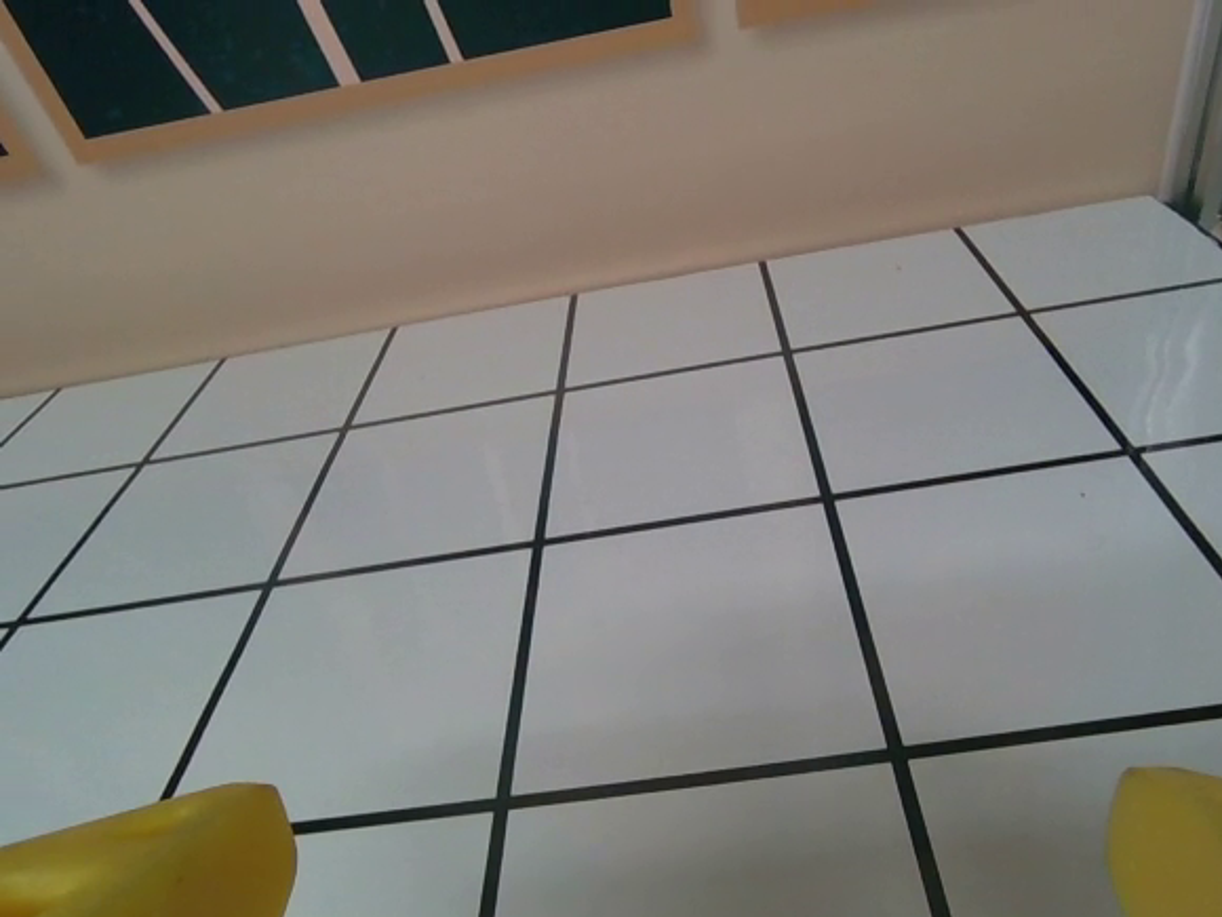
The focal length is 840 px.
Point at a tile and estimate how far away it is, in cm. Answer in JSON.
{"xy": [770, 894], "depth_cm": 18.3}
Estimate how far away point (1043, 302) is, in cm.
35.3
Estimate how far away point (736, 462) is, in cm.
30.5
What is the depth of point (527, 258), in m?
0.472
